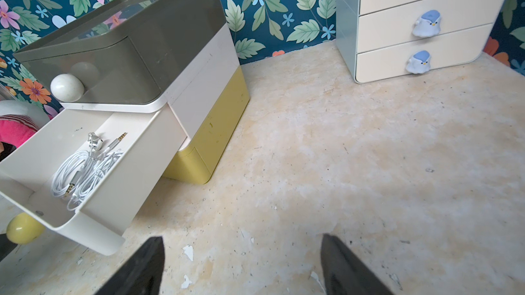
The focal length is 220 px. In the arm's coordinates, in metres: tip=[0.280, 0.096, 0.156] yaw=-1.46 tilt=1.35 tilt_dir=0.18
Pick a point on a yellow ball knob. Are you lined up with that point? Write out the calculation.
Yellow ball knob: at (25, 229)
Spot straight below the gripper: below the image
Offset right in the image ≈ -0.224 m
Offset up in the image ≈ 0.057 m
Image right, in the arm's axes = (cos(yaw), sin(yaw)) = (cos(-1.46), sin(-1.46)) = (0.111, -0.994)
Image up, in the arm's axes = (-sin(yaw), cos(yaw)) = (0.994, 0.111)
Move = offset right × image right + offset up × image up = -0.224 × (0.111, -0.994) + 0.057 × (0.994, 0.111) = (0.032, 0.229) m
Goal = tip + move = (0.280, 0.096) + (0.032, 0.229) = (0.312, 0.325) m
Distance to move = √(0.032² + 0.229²) = 0.231 m
Lined up (within 0.02 m)? 0.231 ≥ 0.02, so no
